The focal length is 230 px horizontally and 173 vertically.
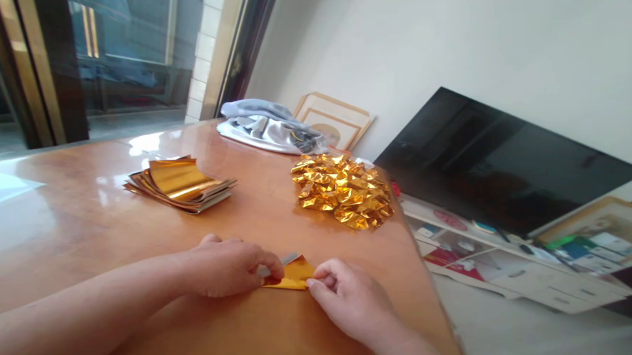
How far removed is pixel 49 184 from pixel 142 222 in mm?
170

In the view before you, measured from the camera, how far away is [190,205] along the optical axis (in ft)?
1.193

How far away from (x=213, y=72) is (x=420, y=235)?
5.941 ft

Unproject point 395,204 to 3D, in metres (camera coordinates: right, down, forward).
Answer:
(0.255, 0.122, 0.759)

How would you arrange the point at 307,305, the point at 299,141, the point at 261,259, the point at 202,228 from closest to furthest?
1. the point at 261,259
2. the point at 307,305
3. the point at 202,228
4. the point at 299,141

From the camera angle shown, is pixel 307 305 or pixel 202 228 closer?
pixel 307 305

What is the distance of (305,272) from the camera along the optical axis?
0.332 m

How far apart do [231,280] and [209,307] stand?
0.246ft

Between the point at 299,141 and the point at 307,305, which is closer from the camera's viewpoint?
the point at 307,305

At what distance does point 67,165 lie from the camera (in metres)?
0.382

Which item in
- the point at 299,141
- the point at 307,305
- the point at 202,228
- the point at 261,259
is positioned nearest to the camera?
the point at 261,259

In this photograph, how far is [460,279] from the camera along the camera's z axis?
5.503ft

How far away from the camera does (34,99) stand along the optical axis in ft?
1.780

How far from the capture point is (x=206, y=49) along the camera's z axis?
1237 mm

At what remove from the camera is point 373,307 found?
23.5 centimetres

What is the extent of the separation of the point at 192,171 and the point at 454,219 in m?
1.719

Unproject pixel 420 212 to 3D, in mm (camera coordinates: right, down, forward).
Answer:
(655, 304, 1482)

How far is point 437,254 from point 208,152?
1912mm

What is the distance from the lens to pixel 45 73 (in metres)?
0.497

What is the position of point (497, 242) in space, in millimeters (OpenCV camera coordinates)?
(1188, 579, 1552)

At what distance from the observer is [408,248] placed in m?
0.522

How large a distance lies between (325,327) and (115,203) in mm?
391
